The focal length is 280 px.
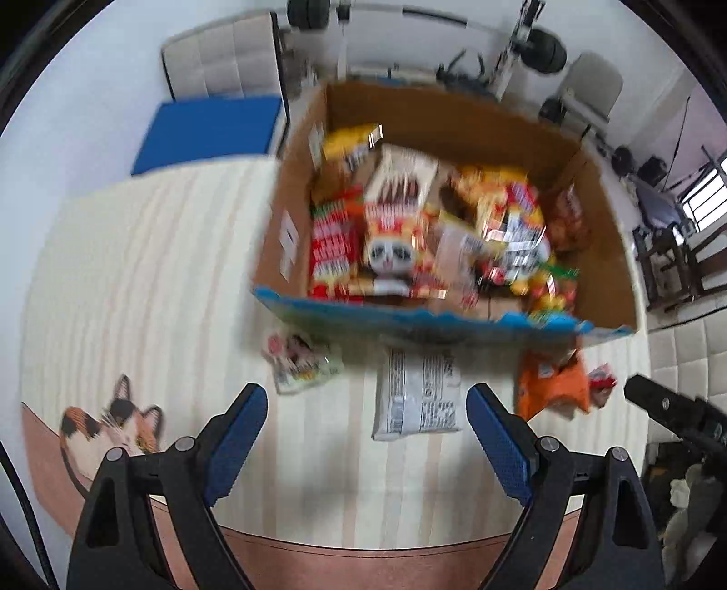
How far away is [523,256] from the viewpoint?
0.246m

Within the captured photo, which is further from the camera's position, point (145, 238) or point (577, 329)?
point (145, 238)

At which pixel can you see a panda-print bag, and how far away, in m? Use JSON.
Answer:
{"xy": [391, 254], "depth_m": 0.205}

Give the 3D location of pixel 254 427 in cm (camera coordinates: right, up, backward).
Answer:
(-4.3, -4.7, -9.6)

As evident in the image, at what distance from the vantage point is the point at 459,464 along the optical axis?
0.742 feet

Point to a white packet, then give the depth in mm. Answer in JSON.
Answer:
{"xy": [420, 395], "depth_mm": 233}

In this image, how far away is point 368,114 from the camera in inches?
10.21

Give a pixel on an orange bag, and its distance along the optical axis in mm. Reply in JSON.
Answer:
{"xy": [552, 385], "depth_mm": 220}

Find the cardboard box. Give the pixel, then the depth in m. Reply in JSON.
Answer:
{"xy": [291, 204], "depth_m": 0.211}

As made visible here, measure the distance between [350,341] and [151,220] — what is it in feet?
1.038

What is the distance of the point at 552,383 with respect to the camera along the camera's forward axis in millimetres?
221

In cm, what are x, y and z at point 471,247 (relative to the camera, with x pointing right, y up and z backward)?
(8.8, 4.9, -21.8)

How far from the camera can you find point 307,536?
7.79 inches

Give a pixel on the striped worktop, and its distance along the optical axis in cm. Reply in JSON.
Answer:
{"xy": [136, 281], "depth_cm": 26.0}

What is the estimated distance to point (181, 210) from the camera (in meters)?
0.292

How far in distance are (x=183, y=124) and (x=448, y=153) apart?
0.737 meters

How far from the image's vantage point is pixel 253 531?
195 millimetres

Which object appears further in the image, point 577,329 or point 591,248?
point 591,248

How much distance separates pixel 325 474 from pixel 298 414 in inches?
2.44

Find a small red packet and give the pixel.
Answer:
(601, 383)

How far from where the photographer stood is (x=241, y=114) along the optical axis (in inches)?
23.25

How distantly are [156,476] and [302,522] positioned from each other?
0.216 meters

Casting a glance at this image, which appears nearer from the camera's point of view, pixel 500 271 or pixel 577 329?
pixel 577 329
